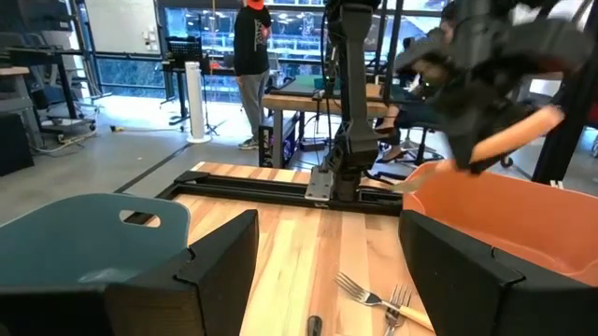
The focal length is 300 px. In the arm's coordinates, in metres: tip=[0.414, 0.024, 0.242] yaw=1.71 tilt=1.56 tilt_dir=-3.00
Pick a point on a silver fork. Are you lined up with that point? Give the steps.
Silver fork: at (366, 298)
Spot straight below the gripper: below the picture
Error right in the picture ≈ 0.085 m
Error up in the picture ≈ 0.218 m
Picture right, in the arm's axes = (cos(yaw), sin(yaw)) = (cos(1.71), sin(1.71)) = (-0.139, 0.990)
Picture up, in the arm's axes = (-sin(yaw), cos(yaw)) = (-0.990, -0.139)
Move = error right · picture right + error up · picture up = 0.085 · (-0.139, 0.990) + 0.218 · (-0.990, -0.139) = (-0.228, 0.054) m
New position = tip + move = (0.414, 0.024) + (-0.228, 0.054) = (0.186, 0.078) m
Length of the move = √((-0.228)² + 0.054²) = 0.234 m
Lined up (within 0.02 m)? 0.234 ≥ 0.02, so no
